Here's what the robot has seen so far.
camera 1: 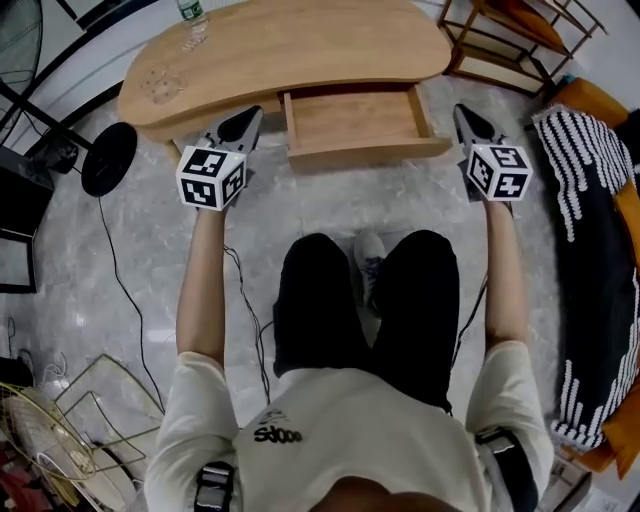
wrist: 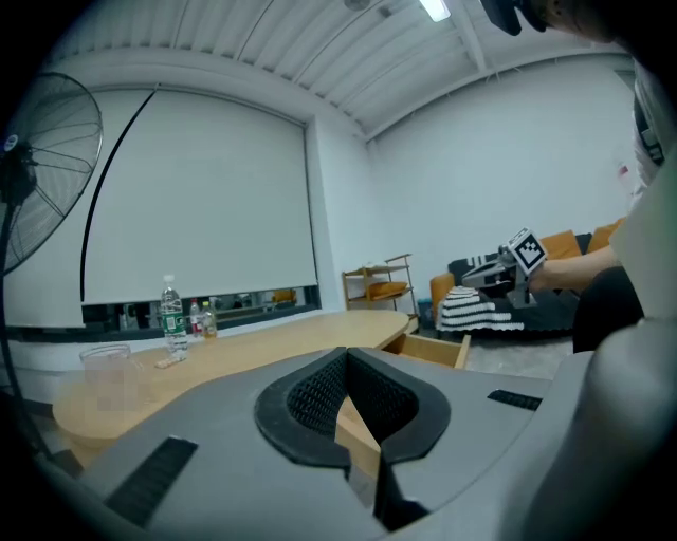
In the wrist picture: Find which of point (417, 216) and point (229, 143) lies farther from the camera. point (417, 216)
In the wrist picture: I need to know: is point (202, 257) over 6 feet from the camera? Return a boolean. False
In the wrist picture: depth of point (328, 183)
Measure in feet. 4.6
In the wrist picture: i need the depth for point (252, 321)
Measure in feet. 3.6
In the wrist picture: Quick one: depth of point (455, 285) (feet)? 4.6
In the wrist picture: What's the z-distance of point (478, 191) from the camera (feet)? 4.1
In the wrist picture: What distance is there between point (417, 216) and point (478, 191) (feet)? 2.4
